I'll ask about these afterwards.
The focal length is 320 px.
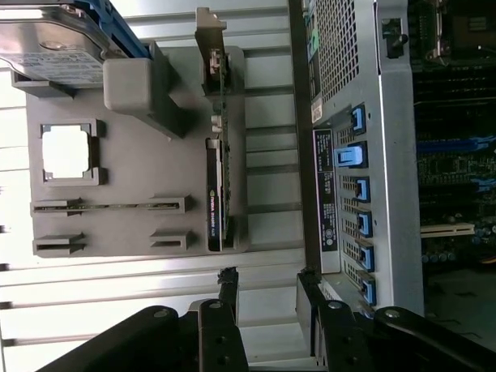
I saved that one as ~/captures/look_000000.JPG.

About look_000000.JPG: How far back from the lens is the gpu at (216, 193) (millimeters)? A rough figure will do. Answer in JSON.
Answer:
{"value_mm": 254}
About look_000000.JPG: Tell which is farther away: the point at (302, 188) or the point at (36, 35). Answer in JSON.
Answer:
{"value": "point at (302, 188)"}
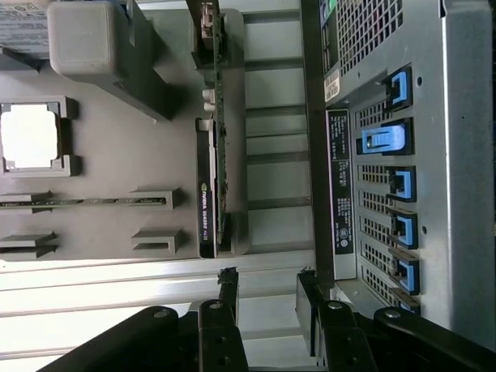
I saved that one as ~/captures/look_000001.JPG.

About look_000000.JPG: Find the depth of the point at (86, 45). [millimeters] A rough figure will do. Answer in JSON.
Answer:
{"value_mm": 213}
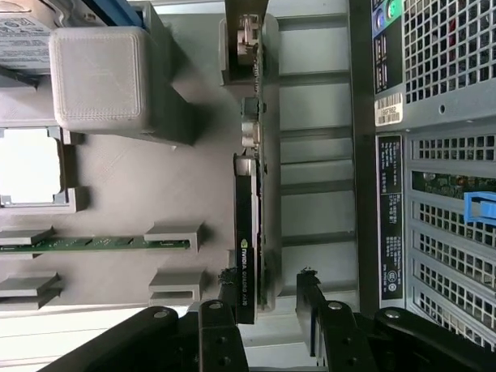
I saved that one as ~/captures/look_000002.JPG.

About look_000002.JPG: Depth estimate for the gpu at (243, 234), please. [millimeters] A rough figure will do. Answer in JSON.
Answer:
{"value_mm": 166}
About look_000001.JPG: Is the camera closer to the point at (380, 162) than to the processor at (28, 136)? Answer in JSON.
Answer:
{"value": true}
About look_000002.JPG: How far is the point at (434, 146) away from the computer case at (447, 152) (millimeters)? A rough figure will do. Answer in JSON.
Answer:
{"value_mm": 12}
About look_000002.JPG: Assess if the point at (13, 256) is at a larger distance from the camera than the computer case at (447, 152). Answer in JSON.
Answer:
{"value": true}
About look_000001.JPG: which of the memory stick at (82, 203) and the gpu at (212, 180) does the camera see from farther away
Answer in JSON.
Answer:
{"value": "memory stick"}
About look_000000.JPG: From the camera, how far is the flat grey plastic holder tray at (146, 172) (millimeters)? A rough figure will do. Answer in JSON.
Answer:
{"value_mm": 325}
